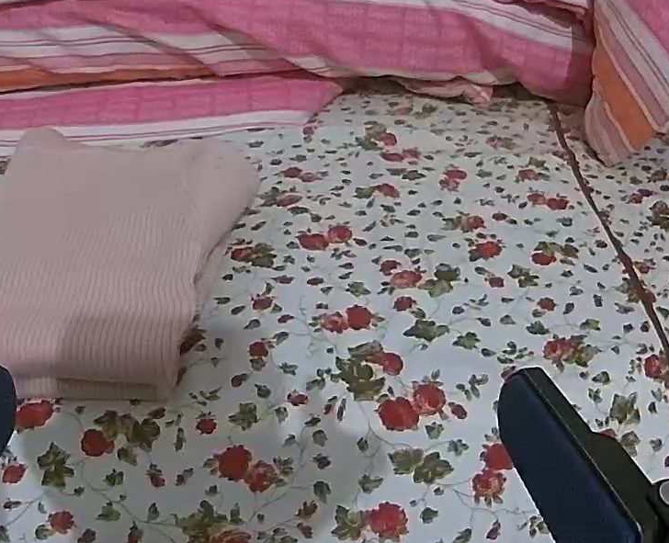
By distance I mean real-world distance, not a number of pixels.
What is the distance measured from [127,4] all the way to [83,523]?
0.494 meters

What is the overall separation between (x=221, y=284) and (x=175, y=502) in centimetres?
16.0

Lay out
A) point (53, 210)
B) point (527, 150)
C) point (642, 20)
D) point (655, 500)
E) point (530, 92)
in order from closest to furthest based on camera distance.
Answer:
point (655, 500)
point (53, 210)
point (642, 20)
point (527, 150)
point (530, 92)

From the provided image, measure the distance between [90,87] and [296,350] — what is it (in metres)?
0.437

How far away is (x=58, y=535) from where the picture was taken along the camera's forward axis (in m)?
0.251

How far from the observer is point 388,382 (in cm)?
32.3

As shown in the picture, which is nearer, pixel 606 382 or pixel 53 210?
pixel 606 382

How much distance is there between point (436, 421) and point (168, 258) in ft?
0.619

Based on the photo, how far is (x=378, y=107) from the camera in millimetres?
607

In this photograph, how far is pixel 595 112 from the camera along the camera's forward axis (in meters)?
0.545

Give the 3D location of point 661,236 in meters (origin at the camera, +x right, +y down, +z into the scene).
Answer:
(0.294, -0.023, 0.447)

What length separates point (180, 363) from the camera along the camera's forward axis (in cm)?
32.8

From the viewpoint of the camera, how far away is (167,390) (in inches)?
11.96

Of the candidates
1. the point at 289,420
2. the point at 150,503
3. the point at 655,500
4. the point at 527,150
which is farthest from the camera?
the point at 527,150

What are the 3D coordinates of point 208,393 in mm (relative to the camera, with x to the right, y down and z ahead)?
(-70, 70, 312)

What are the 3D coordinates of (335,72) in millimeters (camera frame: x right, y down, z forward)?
(4, -213, 583)

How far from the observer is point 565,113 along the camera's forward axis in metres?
0.623

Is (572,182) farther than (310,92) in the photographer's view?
No

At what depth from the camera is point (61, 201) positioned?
15.10 inches

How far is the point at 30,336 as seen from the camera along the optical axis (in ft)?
0.945

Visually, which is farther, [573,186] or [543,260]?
[573,186]

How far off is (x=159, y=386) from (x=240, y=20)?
0.393 m

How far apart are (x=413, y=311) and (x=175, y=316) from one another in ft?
0.493
